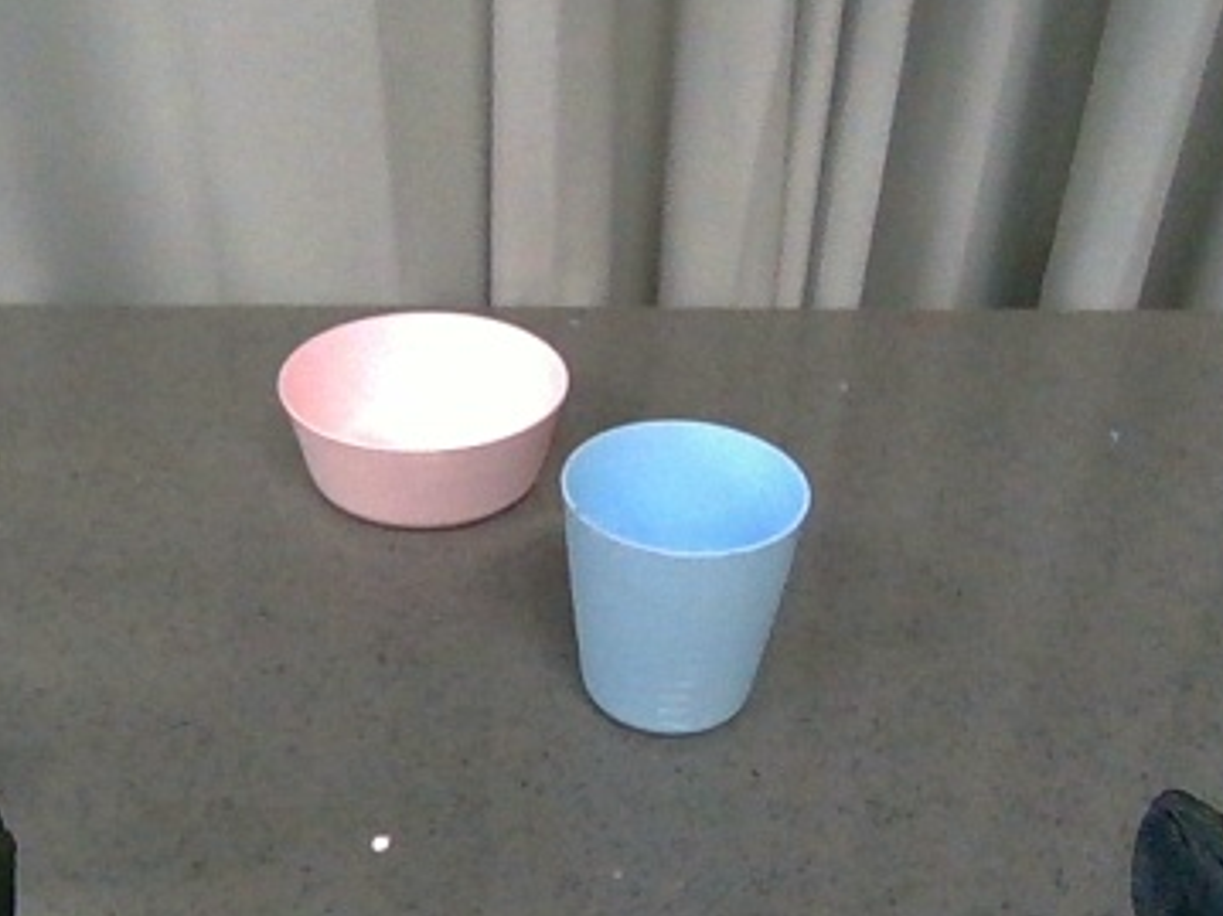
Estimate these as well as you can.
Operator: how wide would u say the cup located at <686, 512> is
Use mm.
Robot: ~65mm
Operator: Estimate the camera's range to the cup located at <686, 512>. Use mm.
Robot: ~462mm
